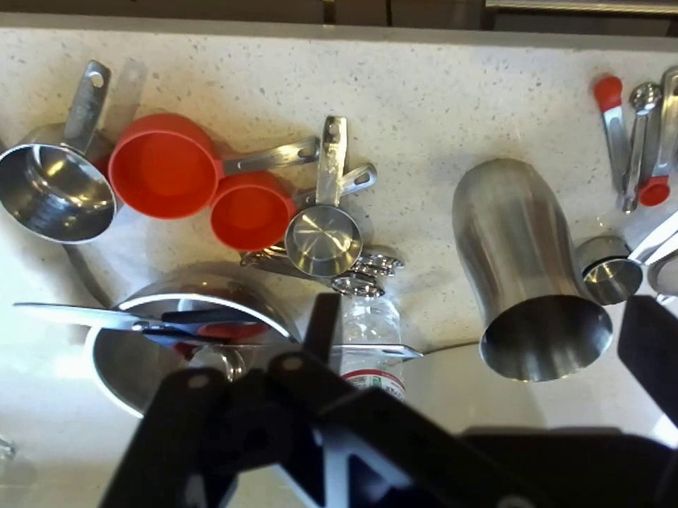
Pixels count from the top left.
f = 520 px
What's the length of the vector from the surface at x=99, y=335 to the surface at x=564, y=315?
390mm
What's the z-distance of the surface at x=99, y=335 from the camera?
478mm
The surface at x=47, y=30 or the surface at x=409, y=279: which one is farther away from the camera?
The surface at x=409, y=279
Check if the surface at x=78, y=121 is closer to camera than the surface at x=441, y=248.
Yes
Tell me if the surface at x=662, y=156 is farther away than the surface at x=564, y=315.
Yes
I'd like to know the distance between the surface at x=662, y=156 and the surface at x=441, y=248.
189mm
